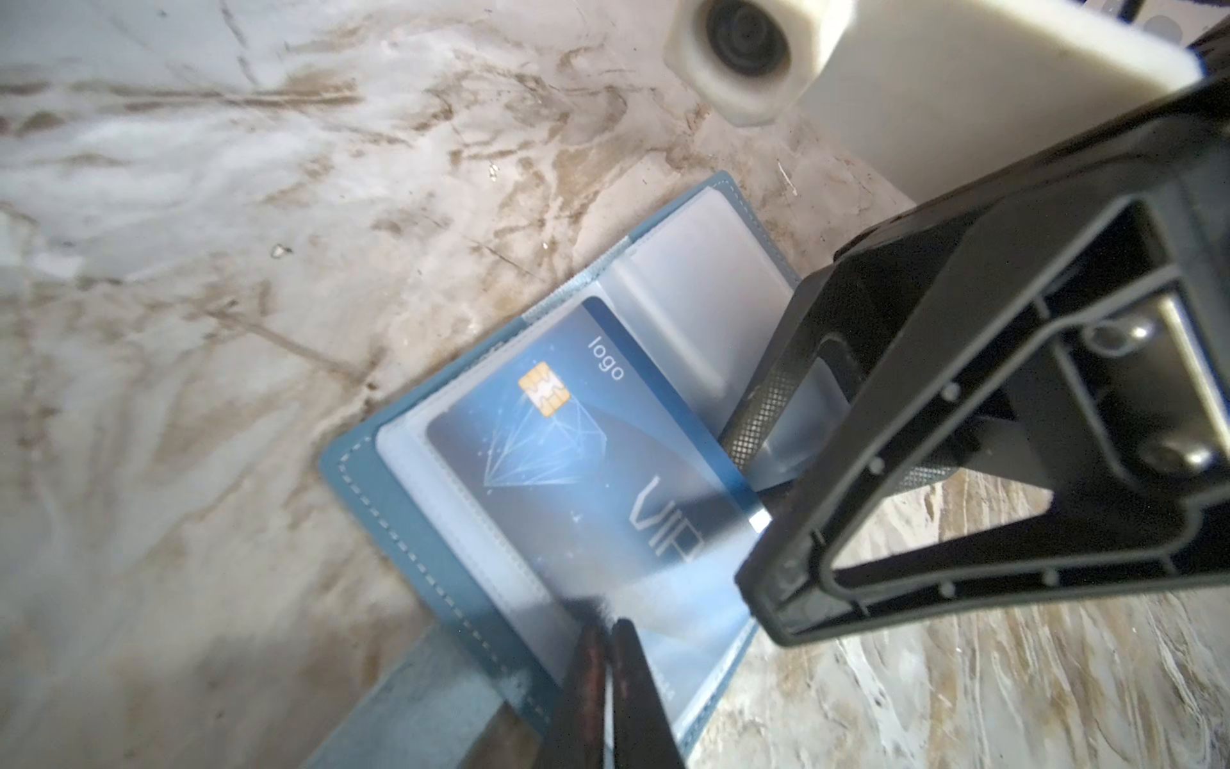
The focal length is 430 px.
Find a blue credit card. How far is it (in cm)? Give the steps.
Location: (578, 450)
Edge pixels: (506, 361), (734, 642)
Apparent size = sqrt((734 - 506)^2 + (642 - 361)^2) = 362 px
Actual size: about 8.5 cm
Depth = focal length * actual size / apparent size = 430 * 8.5 / 362 = 10.1 cm
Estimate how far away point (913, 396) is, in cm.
6.8
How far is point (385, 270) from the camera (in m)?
0.113
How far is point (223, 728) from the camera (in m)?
0.075
